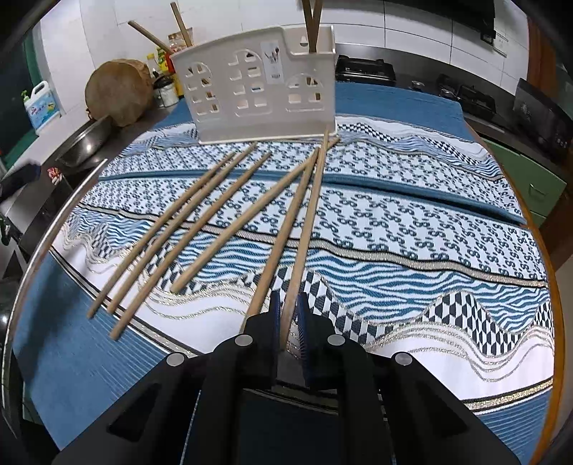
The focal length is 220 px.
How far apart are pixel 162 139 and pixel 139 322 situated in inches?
13.44

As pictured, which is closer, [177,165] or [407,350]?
[407,350]

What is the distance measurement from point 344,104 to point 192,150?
25.3 cm

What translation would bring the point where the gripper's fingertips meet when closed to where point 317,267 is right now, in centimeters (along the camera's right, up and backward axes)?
(2.0, 2.1, -1.6)

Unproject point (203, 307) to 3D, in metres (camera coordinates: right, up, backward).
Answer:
(-0.056, -0.043, -0.138)

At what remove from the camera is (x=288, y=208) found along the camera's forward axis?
0.179m

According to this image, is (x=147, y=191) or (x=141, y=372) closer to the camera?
(x=141, y=372)

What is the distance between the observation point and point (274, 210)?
0.597ft

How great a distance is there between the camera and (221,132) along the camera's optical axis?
0.256m

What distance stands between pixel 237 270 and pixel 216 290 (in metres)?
0.021

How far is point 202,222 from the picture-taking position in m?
0.179

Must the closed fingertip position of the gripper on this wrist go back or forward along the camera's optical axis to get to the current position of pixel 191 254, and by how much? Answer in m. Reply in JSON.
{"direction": "forward", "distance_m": 0.036}

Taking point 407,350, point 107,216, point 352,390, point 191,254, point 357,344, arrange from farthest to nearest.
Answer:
point 107,216 → point 191,254 → point 407,350 → point 357,344 → point 352,390

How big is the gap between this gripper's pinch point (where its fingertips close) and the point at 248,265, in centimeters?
4.2

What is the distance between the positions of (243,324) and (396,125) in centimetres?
31.2

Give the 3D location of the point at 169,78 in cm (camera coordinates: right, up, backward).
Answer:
(-41.9, 60.1, -54.7)

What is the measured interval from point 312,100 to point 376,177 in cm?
11.4

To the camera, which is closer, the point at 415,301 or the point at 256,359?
the point at 256,359

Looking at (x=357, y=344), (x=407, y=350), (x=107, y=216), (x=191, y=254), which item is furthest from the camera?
(x=107, y=216)

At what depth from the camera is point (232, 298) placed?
5.51 inches

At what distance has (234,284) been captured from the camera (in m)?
0.146

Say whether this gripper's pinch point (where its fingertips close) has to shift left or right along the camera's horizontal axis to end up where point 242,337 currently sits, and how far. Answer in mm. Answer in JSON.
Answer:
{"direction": "left", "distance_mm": 18}

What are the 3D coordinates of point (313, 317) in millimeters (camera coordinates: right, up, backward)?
(13, -34, -97)

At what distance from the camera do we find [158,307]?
0.141 meters

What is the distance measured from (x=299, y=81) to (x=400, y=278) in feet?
0.703

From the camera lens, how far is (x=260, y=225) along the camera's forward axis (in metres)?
0.174

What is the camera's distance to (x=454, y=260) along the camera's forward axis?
5.13 inches
